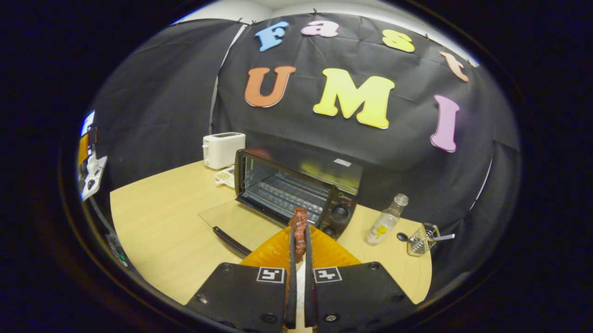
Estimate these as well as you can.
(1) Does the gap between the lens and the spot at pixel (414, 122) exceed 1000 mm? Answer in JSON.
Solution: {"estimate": false}
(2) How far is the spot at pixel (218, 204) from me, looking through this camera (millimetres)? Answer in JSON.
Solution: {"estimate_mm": 442}
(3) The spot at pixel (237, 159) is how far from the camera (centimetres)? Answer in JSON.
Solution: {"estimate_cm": 41.0}
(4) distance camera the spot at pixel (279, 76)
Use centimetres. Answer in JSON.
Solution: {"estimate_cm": 63.4}
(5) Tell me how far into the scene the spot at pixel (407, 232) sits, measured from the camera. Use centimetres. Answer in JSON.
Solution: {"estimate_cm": 43.7}
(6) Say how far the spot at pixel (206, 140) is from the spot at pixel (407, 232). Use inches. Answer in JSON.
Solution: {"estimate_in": 41.3}
